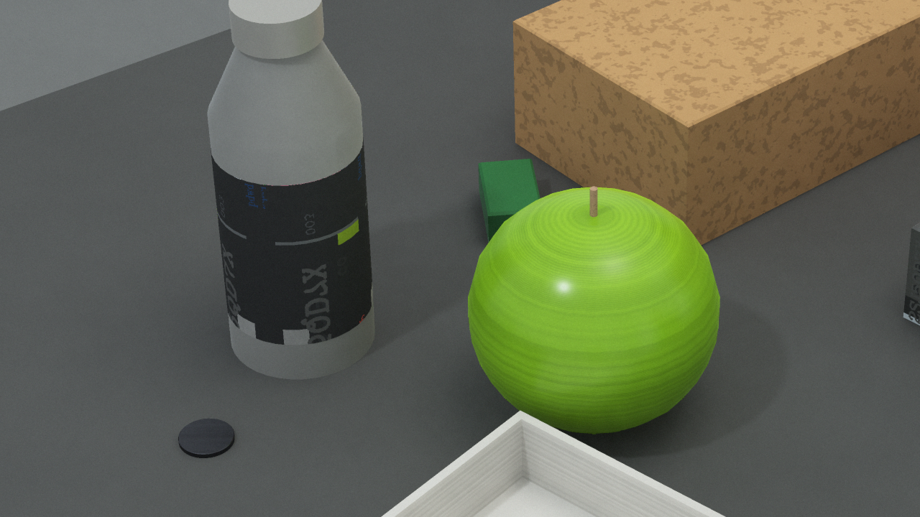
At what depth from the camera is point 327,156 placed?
82.0 cm

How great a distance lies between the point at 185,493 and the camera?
0.821 m

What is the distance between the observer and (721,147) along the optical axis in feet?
2.969

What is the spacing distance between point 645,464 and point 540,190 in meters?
0.164

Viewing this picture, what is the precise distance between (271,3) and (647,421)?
0.182m

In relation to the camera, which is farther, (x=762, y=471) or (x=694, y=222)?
(x=694, y=222)

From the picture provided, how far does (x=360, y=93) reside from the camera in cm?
101.8

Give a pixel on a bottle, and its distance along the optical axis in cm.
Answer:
(291,195), 82.3 cm

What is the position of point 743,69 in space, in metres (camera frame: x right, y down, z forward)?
(0.103, -0.069, 0.917)

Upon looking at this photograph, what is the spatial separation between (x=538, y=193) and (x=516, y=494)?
15.7cm

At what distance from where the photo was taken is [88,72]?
262.9cm

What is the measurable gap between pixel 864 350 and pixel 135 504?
25.6cm

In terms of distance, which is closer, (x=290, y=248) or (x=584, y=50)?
(x=290, y=248)

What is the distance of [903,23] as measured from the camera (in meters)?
0.941

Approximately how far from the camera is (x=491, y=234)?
925 mm

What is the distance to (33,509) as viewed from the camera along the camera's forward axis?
0.816 m

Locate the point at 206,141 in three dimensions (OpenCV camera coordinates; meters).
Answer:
(-0.100, -0.046, 0.992)
